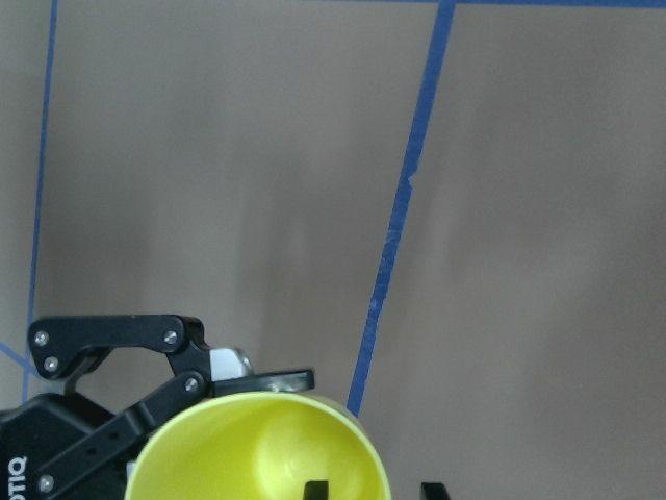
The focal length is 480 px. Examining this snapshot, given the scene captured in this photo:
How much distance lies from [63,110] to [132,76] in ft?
0.355

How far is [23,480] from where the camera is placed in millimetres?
170

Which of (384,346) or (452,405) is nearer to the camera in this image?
(452,405)

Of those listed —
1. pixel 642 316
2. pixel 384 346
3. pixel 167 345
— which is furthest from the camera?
pixel 384 346

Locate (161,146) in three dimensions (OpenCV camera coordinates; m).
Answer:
(-0.142, -0.085, 0.399)

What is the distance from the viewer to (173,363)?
0.176m

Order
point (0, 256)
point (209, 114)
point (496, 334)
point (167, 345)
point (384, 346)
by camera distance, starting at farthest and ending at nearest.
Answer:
1. point (0, 256)
2. point (209, 114)
3. point (384, 346)
4. point (496, 334)
5. point (167, 345)

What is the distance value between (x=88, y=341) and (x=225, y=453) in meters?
0.067

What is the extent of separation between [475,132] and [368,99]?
0.071 m

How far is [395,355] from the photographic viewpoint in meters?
0.301

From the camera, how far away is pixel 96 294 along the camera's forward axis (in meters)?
0.463

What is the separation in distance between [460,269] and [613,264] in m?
0.076

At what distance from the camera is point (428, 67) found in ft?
0.907

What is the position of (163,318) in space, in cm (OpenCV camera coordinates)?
(-6.3, 2.6, 17.8)

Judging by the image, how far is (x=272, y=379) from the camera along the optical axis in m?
0.167

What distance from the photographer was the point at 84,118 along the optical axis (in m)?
0.451

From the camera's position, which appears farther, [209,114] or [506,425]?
[209,114]

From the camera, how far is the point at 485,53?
10.22 inches

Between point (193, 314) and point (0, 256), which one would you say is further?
point (0, 256)

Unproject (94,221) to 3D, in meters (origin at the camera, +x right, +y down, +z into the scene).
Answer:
(-0.227, -0.025, 0.456)

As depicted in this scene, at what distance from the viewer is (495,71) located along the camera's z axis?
0.845 feet

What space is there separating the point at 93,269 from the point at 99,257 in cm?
1.6

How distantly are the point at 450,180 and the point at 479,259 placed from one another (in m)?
0.048
